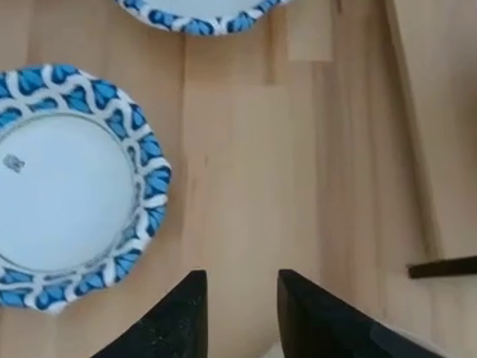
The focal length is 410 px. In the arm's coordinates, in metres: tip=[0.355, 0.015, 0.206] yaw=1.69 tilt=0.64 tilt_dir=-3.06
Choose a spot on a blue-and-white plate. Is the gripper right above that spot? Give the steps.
Blue-and-white plate: at (39, 169)
Where the gripper would land: (215, 317)
Gap right in the image ≈ -0.142 m
Gap up in the image ≈ 0.116 m
Image right, in the arm's axes = (cos(yaw), sin(yaw)) = (cos(1.69), sin(1.69)) = (-0.119, 0.993)
Image up, in the arm's axes = (-sin(yaw), cos(yaw)) = (-0.993, -0.119)
Move = gap right × image right + gap up × image up = -0.142 × (-0.119, 0.993) + 0.116 × (-0.993, -0.119) = (-0.098, -0.155) m
Target = tip + move = (0.355, 0.015) + (-0.098, -0.155) = (0.257, -0.140) m
Distance to move = √((-0.098)² + (-0.155)²) = 0.183 m
Lined up (within 0.02 m)? 0.183 ≥ 0.02, so no
